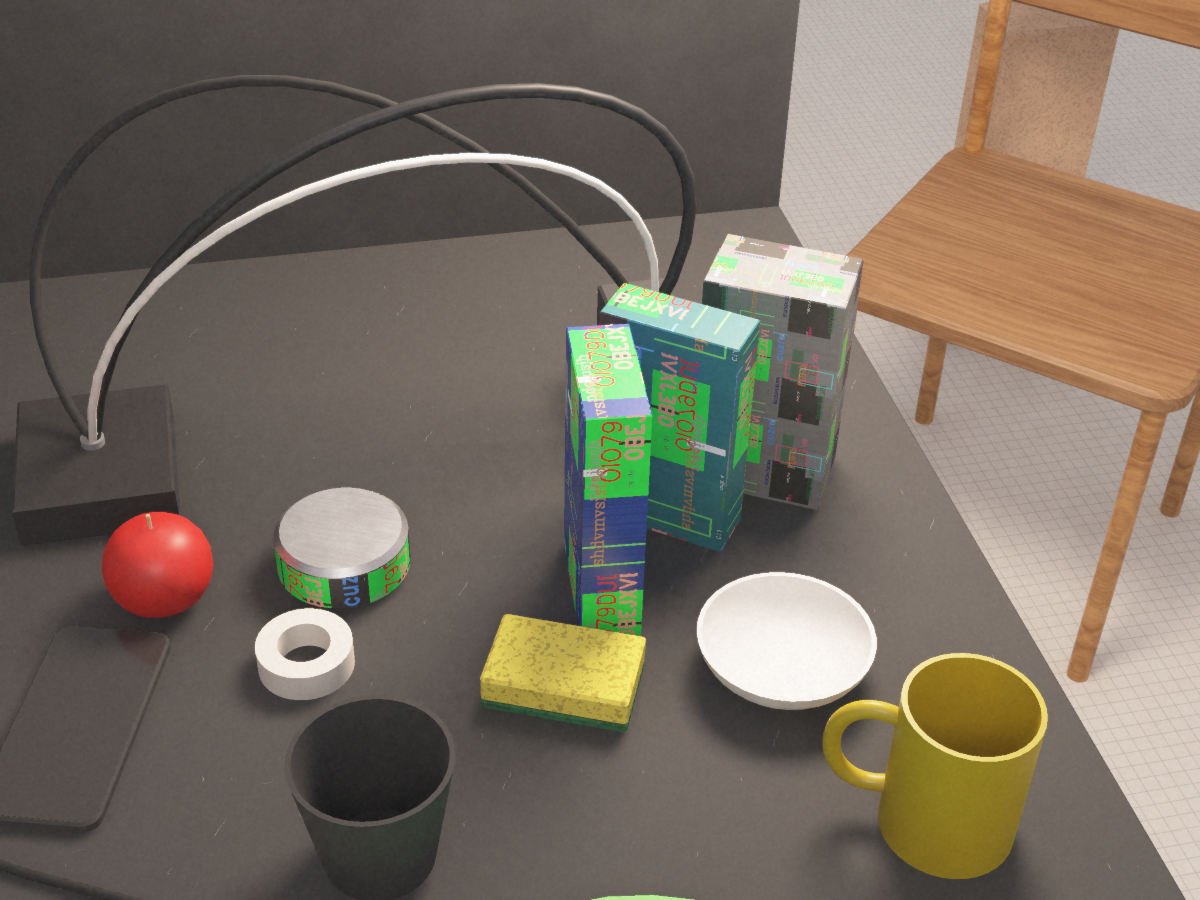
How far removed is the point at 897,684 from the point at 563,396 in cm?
34.9

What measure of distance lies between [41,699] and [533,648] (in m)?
0.29

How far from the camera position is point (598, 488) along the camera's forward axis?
947mm

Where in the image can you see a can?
[342,548]

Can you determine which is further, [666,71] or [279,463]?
[666,71]

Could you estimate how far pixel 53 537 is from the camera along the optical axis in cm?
108.0

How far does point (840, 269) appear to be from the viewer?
1052mm

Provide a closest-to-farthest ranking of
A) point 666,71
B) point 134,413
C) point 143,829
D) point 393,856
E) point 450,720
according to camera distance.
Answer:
point 393,856
point 143,829
point 450,720
point 134,413
point 666,71

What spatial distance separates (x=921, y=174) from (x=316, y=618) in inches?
90.93

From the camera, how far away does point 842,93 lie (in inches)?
131.58

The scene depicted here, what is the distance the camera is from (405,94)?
1.33 metres

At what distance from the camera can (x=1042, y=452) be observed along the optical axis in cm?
246.1

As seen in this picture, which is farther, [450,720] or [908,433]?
[908,433]

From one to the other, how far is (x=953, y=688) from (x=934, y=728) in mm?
32

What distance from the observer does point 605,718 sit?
962mm

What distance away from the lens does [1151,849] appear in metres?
0.91

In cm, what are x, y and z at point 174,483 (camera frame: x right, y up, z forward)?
(-27.9, -2.2, 108.7)

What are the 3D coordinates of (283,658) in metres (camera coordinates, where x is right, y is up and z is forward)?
(-0.188, -0.124, 0.982)

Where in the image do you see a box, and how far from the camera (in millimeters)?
(606, 476), 942 millimeters
